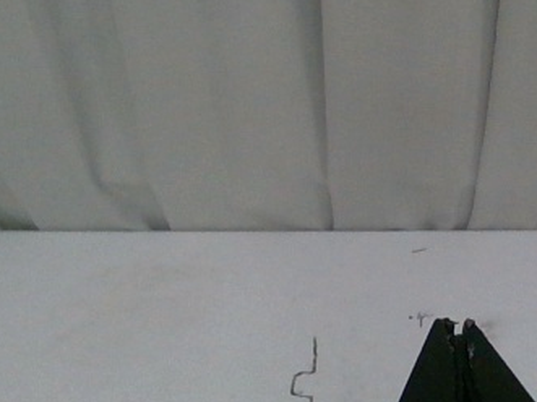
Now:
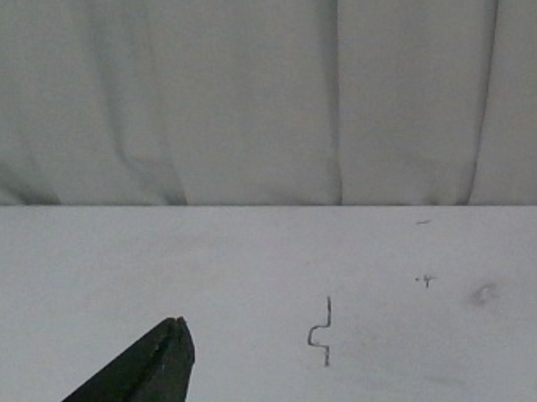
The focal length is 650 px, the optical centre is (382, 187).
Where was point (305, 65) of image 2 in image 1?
[289, 88]
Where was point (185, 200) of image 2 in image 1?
[168, 225]
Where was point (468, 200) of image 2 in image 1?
[467, 225]
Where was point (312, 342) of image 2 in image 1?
[295, 392]
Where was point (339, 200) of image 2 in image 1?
[331, 225]
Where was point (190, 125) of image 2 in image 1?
[168, 150]
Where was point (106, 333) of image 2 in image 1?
[75, 379]
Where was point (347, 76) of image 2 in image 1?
[335, 100]
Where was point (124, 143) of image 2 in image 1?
[99, 168]
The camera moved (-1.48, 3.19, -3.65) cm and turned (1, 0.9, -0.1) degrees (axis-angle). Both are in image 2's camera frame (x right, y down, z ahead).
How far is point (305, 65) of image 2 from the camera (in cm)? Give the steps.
Match in image 1: (289, 88)
Lens distortion: small
Without the rotation = (289, 88) rotated by (-1, -0.9, 0.1) degrees = (279, 99)
Shift in y = 99 − 65 = 34 px
Pixels from centre = 99 − 187 = -88 px
Depth = (focal length × move down − pixels from centre × move ahead) ÷ shift = (650 × 3.19 − (-88) × (-3.65)) ÷ 34 = (2073.5 − 321.2) ÷ 34 = 1752.3 ÷ 34 = 51.5 cm
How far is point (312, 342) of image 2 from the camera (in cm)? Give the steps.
Match in image 1: (295, 392)
Lens distortion: small
Without the rotation = (295, 392) rotated by (-1, -0.9, 0.1) degrees = (284, 405)
Shift in y = 405 − 342 = 63 px
Pixels from centre = 405 − 187 = 218 px
Depth = (focal length × move down − pixels from centre × move ahead) ÷ shift = (650 × 3.19 − 218 × (-3.65)) ÷ 63 = (2073.5 − (-795.7)) ÷ 63 = 2869.2 ÷ 63 = 45.5 cm
